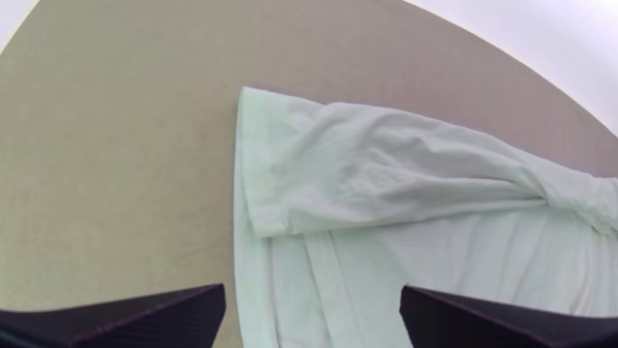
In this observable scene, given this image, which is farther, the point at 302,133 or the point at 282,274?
the point at 302,133

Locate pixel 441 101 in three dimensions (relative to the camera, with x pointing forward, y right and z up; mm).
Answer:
(355, 149, 85)

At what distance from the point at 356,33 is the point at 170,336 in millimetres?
361

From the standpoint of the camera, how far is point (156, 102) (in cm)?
25.0

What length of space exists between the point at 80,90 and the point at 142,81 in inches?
2.29

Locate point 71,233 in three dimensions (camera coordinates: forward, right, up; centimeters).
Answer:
(19.0, -16.8, -3.7)

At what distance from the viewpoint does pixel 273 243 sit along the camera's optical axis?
231 millimetres

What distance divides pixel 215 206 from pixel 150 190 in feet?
0.163

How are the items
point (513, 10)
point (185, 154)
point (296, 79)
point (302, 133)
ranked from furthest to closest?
point (513, 10) → point (296, 79) → point (302, 133) → point (185, 154)

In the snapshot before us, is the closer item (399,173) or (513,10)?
(399,173)

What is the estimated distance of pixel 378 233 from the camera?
10.11 inches

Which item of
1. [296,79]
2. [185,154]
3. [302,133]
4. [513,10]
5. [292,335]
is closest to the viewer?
[292,335]

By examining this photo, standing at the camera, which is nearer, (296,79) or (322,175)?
(322,175)

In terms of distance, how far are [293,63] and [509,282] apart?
11.90 inches

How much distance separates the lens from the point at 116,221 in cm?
20.4

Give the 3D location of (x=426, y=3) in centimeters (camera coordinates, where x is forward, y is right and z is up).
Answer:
(43.9, 17.5, 26.3)

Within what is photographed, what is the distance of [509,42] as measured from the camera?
47.7 cm

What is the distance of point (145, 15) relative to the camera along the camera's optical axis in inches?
11.14

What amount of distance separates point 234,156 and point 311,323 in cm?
13.5

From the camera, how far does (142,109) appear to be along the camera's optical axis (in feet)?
0.799

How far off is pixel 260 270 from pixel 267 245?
1.9 cm

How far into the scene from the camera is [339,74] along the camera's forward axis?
0.320m

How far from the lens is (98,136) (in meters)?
0.224
